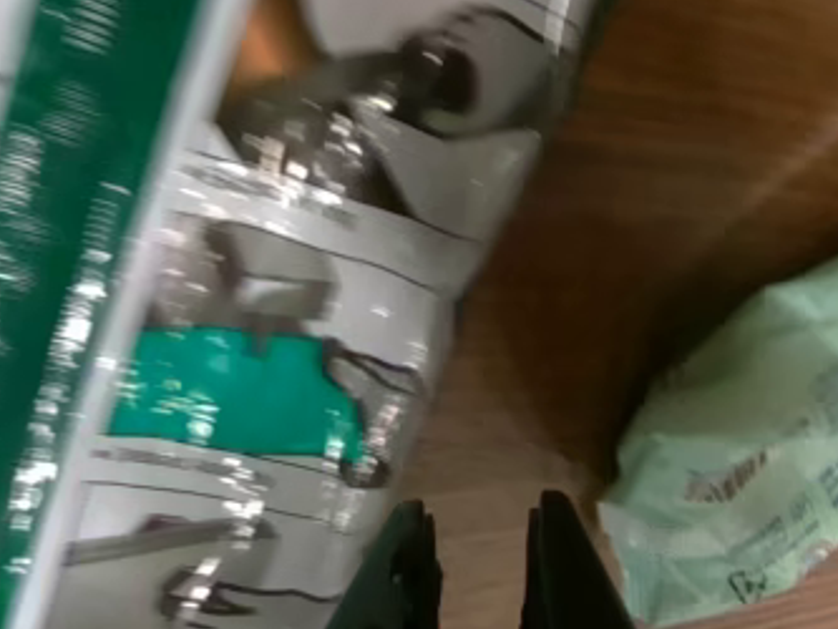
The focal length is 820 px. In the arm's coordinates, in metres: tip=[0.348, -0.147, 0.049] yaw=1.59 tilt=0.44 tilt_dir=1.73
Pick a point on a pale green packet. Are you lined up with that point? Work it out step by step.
Pale green packet: pixel (811, 411)
Going straight down, the gripper lands at: (359, 358)
Gap right in the image ≈ 0.092 m
Gap up in the image ≈ -0.027 m
Image right, in the arm's axes = (cos(yaw), sin(yaw)) = (cos(1.59), sin(1.59)) = (-0.019, 1.000)
Image up, in the arm's axes = (-sin(yaw), cos(yaw)) = (-1.000, -0.019)
Move = gap right × image right + gap up × image up = 0.092 × (-0.019, 1.000) + (-0.027) × (-1.000, -0.019) = (0.025, 0.093) m
Target = tip + move = (0.348, -0.147) + (0.025, 0.093) = (0.373, -0.054) m
Distance to move = √(0.025² + 0.093²) = 0.096 m
Lined up (within 0.02 m)? 0.096 ≥ 0.02, so no
